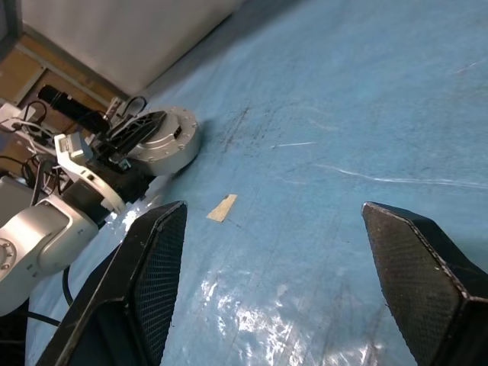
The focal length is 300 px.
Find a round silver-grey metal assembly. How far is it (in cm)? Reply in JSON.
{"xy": [163, 154], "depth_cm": 31.5}
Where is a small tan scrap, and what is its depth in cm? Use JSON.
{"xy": [219, 213], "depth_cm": 24.3}
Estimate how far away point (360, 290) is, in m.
0.126
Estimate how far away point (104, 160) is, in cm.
29.5
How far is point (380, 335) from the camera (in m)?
0.111
